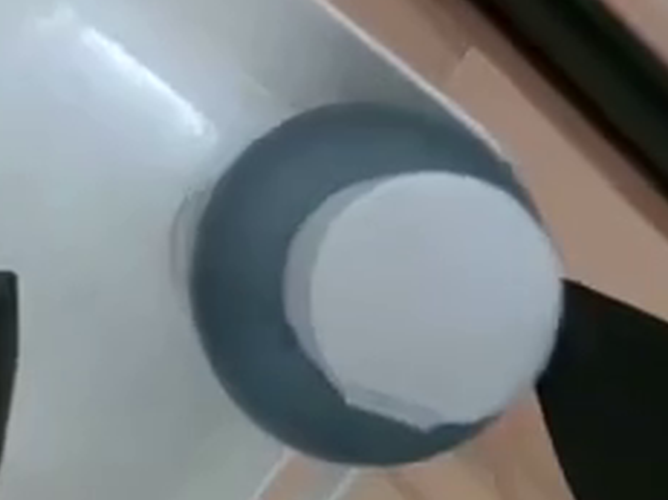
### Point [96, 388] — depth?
It's 25.9cm away.

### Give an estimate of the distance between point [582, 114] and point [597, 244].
Around 3.8cm, point to point.

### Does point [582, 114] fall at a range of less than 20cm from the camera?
no

